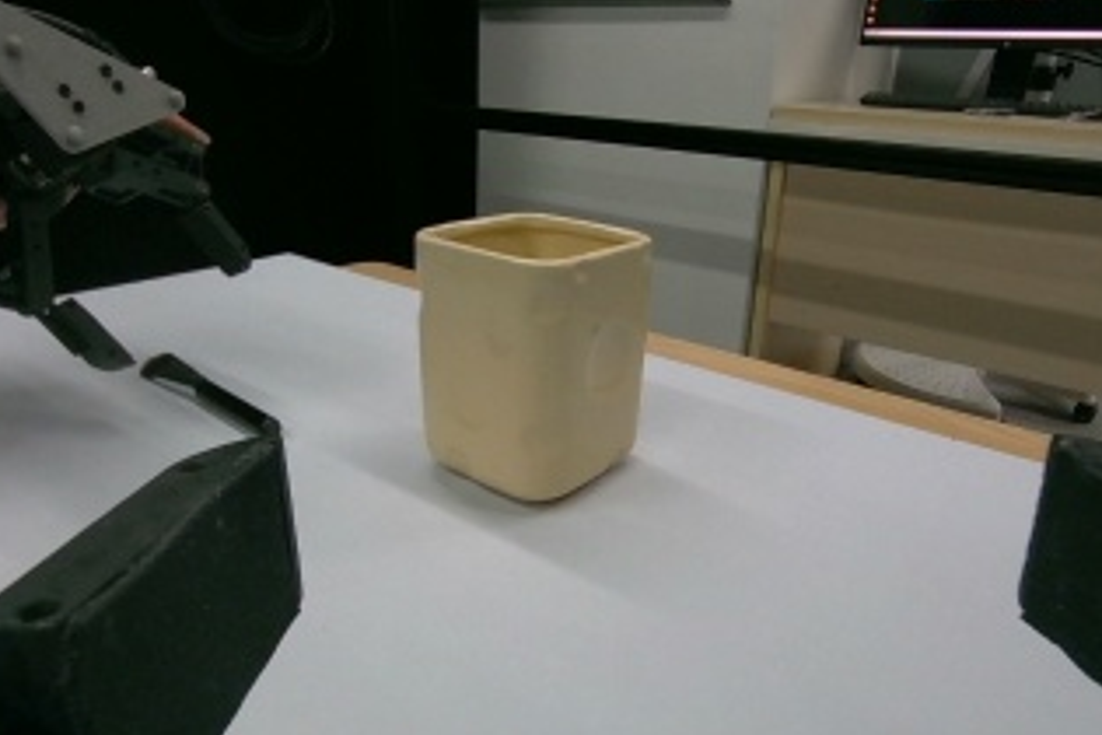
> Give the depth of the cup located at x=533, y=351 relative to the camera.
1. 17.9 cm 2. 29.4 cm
2
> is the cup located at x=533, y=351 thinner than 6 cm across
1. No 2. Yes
1
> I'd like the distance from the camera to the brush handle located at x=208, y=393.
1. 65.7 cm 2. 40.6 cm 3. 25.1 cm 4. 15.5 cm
2
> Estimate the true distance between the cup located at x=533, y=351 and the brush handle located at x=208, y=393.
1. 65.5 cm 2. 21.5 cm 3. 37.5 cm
2
